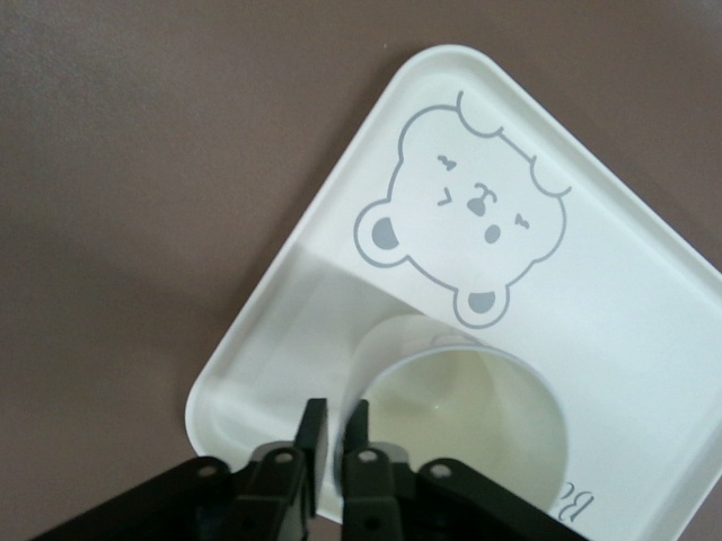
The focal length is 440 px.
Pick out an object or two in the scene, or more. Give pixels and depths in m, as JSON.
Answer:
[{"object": "tray", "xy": [631, 293], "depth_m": 0.245}, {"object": "cup", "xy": [474, 440], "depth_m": 0.197}]

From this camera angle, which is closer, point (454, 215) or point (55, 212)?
point (55, 212)

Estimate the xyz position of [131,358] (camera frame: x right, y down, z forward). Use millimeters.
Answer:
(-103, 37, 192)

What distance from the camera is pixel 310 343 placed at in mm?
204

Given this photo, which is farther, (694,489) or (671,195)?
(694,489)

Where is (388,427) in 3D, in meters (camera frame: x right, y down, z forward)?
(0.012, 0.074, 0.213)

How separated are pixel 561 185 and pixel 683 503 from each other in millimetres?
225

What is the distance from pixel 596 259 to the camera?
235mm

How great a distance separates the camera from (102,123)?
173 millimetres

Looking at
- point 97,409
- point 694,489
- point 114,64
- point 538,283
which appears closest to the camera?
point 114,64

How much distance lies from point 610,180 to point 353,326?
0.149 meters

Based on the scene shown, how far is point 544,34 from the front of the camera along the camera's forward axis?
21.1 centimetres

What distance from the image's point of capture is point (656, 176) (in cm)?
24.1

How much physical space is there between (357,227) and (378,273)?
0.080 ft

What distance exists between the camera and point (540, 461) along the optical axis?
6.59 inches

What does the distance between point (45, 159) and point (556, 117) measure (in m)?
0.231

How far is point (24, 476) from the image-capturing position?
19.0 centimetres

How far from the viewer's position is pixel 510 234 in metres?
0.220
